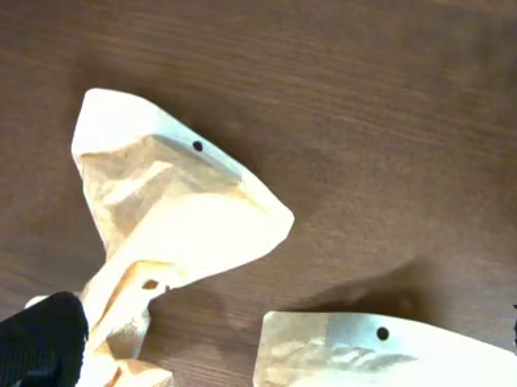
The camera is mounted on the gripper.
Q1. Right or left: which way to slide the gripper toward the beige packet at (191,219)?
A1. left

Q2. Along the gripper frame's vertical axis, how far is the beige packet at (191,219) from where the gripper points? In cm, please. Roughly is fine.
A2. 7 down

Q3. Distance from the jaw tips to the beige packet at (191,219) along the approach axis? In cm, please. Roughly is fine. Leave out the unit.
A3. 14

